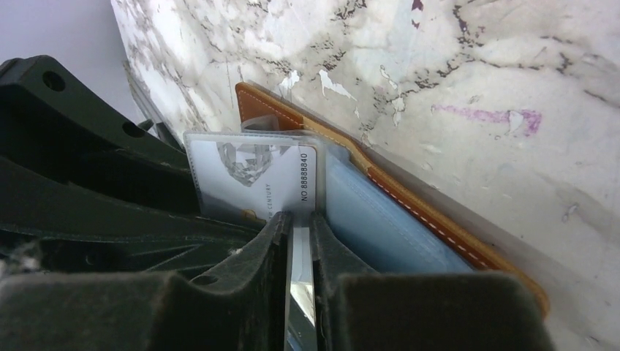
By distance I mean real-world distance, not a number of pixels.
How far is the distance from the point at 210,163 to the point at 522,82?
110 mm

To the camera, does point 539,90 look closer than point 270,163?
Yes

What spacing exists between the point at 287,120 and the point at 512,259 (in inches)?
3.92

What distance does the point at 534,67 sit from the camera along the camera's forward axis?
0.209ft

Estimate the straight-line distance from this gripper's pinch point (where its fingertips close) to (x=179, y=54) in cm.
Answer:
19.6

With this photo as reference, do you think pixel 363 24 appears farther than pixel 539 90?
Yes

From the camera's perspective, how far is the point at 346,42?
0.104 meters

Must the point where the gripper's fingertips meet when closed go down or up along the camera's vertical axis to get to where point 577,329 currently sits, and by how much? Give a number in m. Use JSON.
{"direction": "down", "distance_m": 0.017}

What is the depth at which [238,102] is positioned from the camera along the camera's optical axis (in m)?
0.177

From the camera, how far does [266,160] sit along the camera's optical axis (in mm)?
126

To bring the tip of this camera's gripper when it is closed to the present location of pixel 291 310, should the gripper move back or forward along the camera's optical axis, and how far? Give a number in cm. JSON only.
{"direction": "forward", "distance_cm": 10.5}

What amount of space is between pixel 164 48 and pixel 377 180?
0.907 feet

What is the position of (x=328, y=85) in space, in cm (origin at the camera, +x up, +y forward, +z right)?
(3.5, 11.9, 0.6)

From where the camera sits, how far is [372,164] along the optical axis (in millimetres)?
111

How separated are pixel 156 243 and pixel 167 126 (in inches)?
12.94

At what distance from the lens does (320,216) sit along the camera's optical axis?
0.432ft

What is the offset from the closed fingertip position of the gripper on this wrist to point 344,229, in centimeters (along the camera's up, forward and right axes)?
(-0.1, -2.7, 1.8)

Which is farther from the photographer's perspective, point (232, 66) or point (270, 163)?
point (232, 66)

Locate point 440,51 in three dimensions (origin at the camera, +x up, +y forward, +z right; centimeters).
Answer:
(3.1, 7.9, 3.2)

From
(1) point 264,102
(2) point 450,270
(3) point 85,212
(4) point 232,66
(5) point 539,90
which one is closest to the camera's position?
(5) point 539,90

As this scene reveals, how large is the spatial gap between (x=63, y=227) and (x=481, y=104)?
134mm

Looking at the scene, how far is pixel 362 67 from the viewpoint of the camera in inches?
4.02

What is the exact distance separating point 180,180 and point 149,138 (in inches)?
0.94

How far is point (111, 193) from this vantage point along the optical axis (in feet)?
0.506

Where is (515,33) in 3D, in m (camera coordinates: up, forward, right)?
(0.029, 0.064, 0.042)

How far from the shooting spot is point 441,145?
88mm

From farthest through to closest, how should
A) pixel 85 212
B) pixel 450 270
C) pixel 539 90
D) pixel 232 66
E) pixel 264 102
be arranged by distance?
pixel 232 66 > pixel 264 102 > pixel 85 212 > pixel 450 270 > pixel 539 90
